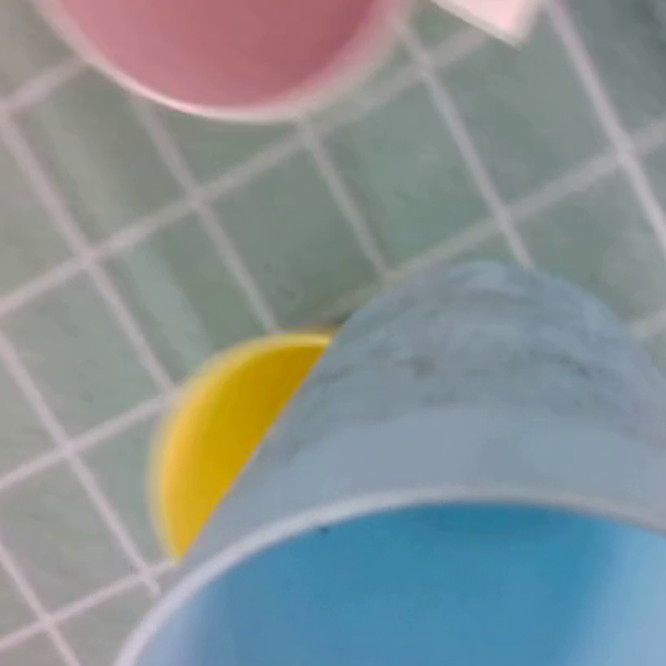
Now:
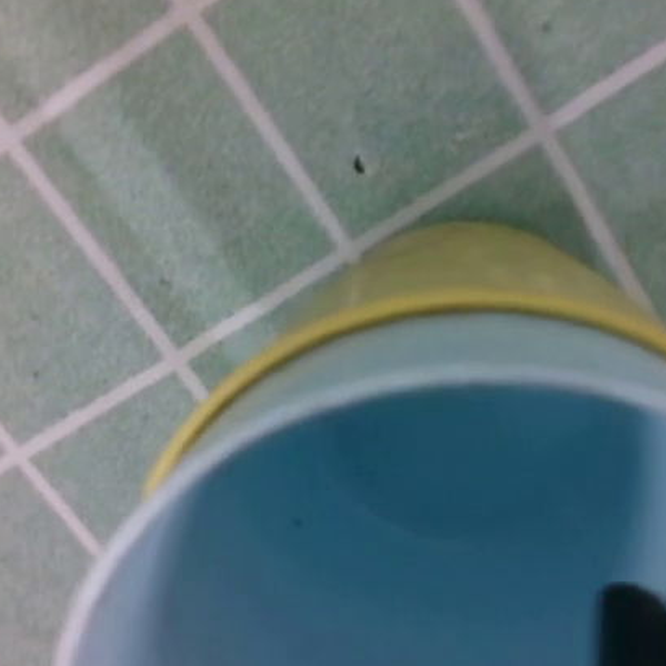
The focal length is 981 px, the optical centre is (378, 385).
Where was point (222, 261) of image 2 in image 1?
[204, 339]
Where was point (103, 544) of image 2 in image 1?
[113, 513]
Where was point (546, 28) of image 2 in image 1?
[393, 225]
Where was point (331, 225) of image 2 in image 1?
[269, 323]
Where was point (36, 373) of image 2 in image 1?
[85, 400]
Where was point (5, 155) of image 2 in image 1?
[85, 272]
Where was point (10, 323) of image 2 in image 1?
[74, 369]
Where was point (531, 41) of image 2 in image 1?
[385, 231]
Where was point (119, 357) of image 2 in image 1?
[137, 393]
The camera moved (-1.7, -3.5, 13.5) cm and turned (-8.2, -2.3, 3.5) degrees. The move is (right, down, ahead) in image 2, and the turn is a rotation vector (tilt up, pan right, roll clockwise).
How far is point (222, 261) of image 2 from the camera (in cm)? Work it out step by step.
Match in image 1: (204, 339)
Lens distortion: small
With the camera's turn undone = (204, 339) rotated by (8.2, 2.3, -3.5) degrees = (235, 207)
Parallax in y = 207 - 261 = -54 px
Pixels from centre = 207 - 385 = -178 px
Depth = (focal length * move down - pixels from centre * move ahead) / parallax = (981 * (-3.5) - (-178) * 13.5) / (-54) = (-3433.5 - (-2403)) / (-54) = -1030.5 / (-54) = 19.1 cm
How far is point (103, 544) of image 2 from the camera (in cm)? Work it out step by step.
Match in image 1: (113, 513)
Lens distortion: small
With the camera's turn undone = (113, 513) rotated by (8.2, 2.3, -3.5) degrees = (161, 386)
Parallax in y = 386 - 544 = -158 px
Pixels from centre = 386 - 385 = 1 px
Depth = (focal length * move down - pixels from centre * move ahead) / parallax = (981 * (-3.5) - 1 * 13.5) / (-158) = (-3433.5 - 13.5) / (-158) = -3447 / (-158) = 21.8 cm
